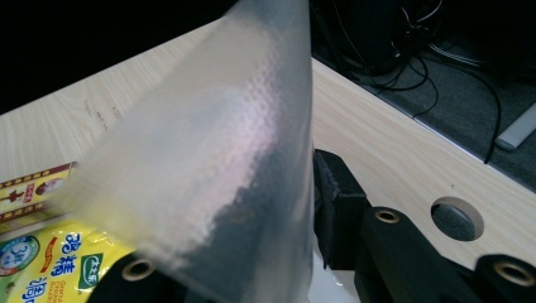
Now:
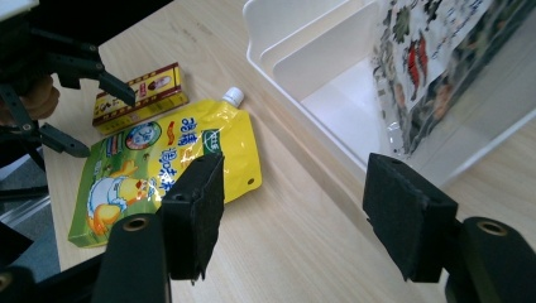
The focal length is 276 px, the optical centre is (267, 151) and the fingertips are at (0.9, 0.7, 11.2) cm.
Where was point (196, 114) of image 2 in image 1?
[83, 230]
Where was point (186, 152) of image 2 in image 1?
[58, 285]
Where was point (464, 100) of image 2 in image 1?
out of view
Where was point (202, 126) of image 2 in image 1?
[85, 249]
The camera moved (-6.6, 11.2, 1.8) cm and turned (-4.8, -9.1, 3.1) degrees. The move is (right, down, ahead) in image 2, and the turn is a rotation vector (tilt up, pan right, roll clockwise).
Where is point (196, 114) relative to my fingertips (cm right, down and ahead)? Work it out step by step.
In image 1: (83, 230)
Lens distortion: small
With the camera's turn undone = (83, 230) rotated by (4.8, 9.1, -3.1) degrees = (147, 208)
Disparity in y = 208 - 114 = 94 px
Pixels from centre = 208 - 151 = 57 px
Depth = (focal length × move down - pixels from centre × move ahead) / disparity = (276 × 11.2 - 57 × 1.8) / 94 = (3091.2 - 102.6) / 94 = 2988.6 / 94 = 31.8 cm
Right of the camera = (x - centre x) × depth / focal length = (196 - 267) × 31.8 / 276 = -8.2 cm
Down from the camera = (y - centre y) × depth / focal length = (114 - 151) × 31.8 / 276 = -4.3 cm
From the fingertips = (right, down, depth) - fingertips = (-8.2, -4.3, 31.8) - (0.9, 0.7, 11.2) = (-9.1, -5.0, 20.6) cm
Between the fingers? no
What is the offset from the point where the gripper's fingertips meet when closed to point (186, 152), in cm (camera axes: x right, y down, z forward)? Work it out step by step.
In image 1: (58, 285)
Lens distortion: small
With the camera's turn undone = (58, 285) rotated by (4.8, 9.1, -3.1) degrees = (131, 255)
Disparity in y = 255 - 152 = 103 px
Pixels from centre = 255 - 151 = 104 px
Depth = (focal length × move down - pixels from centre × move ahead) / disparity = (276 × 11.2 - 104 × 1.8) / 103 = (3091.2 - 187.2) / 103 = 2904 / 103 = 28.2 cm
Right of the camera = (x - centre x) × depth / focal length = (186 - 267) × 28.2 / 276 = -8.3 cm
Down from the camera = (y - centre y) × depth / focal length = (152 - 151) × 28.2 / 276 = 0.1 cm
From the fingertips = (right, down, depth) - fingertips = (-8.3, 0.1, 28.2) - (0.9, 0.7, 11.2) = (-9.2, -0.6, 17.0) cm
Between the fingers? no
